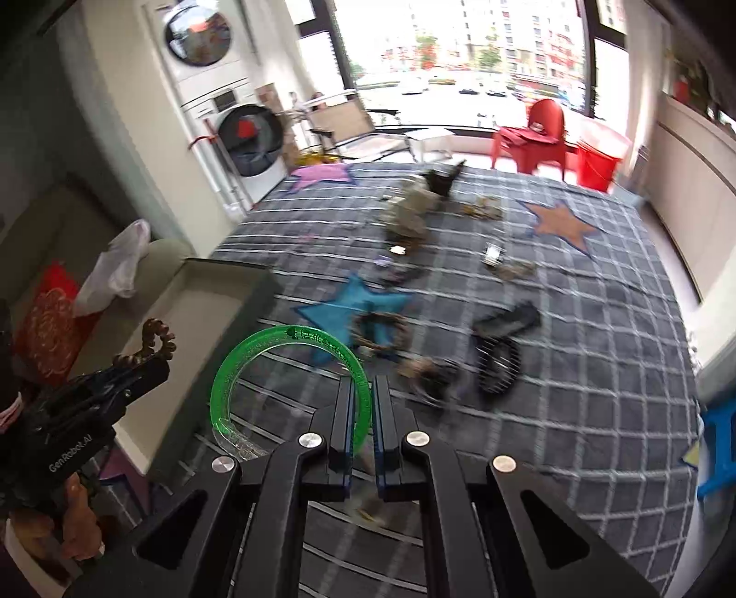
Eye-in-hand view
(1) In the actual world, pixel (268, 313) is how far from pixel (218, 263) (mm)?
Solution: I get 131 mm.
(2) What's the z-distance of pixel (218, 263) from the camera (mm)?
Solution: That's 378 mm.
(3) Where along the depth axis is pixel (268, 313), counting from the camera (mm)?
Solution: The camera is 334 mm from pixel (268, 313).
